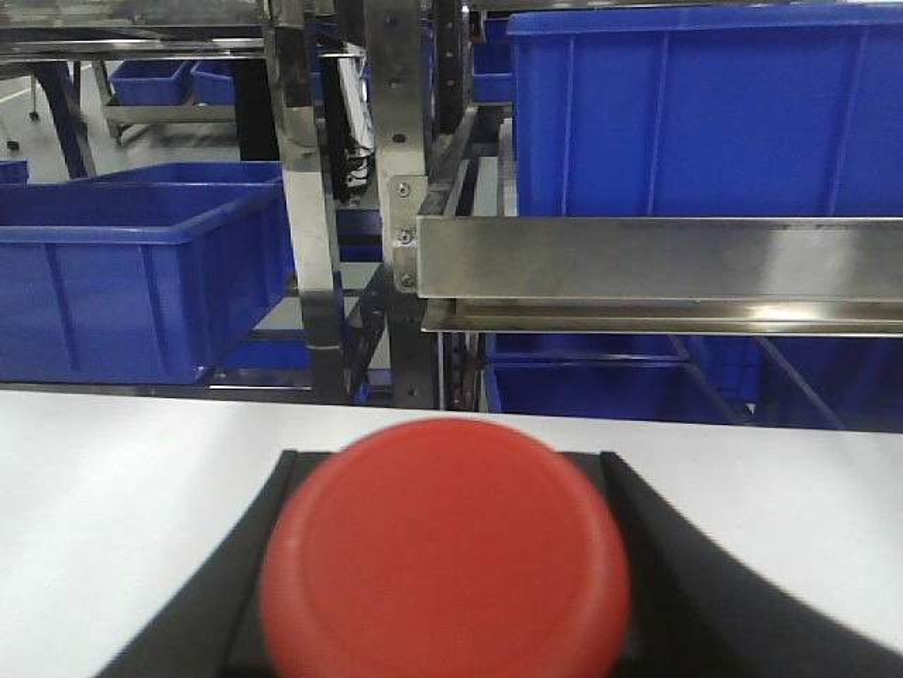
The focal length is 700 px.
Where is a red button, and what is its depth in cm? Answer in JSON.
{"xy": [446, 550], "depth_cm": 8.3}
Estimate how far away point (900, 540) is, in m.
0.49
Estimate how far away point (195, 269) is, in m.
0.73
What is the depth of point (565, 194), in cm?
54.8
